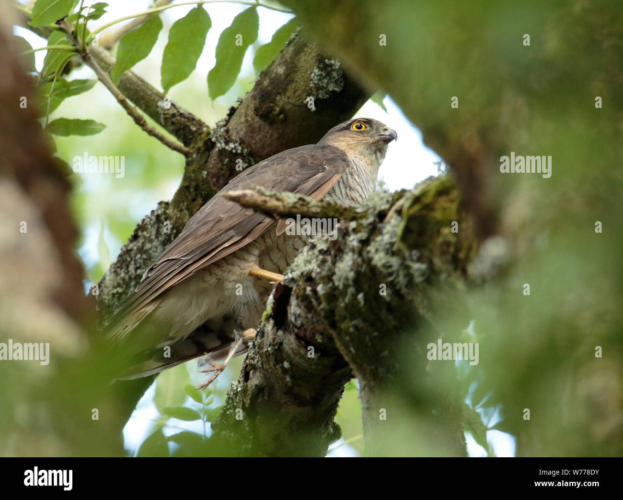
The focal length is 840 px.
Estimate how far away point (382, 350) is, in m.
0.419
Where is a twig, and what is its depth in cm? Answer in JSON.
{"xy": [121, 97], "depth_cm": 61.9}
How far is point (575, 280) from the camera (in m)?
0.309
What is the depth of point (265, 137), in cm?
67.6
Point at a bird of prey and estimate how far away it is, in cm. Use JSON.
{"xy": [236, 255], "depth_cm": 63.0}
